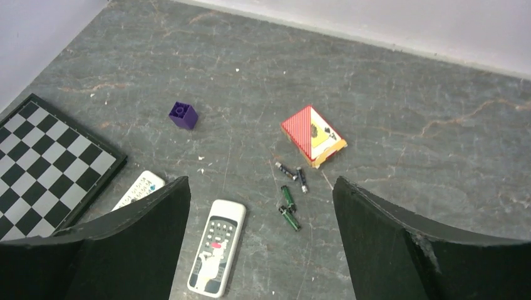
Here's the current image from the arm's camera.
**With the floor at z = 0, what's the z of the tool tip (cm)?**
27.5

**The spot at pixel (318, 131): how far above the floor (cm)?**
2.1

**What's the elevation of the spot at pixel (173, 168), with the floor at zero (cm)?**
0.0

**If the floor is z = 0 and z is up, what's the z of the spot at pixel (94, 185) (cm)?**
2.1

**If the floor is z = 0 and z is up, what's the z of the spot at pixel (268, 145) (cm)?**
0.0

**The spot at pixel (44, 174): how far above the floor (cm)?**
2.1

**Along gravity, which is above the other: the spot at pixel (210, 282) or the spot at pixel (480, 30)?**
spot at pixel (480, 30)

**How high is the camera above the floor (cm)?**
41.5

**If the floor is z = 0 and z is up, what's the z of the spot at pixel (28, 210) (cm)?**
2.1

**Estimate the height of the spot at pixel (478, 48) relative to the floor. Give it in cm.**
1.6

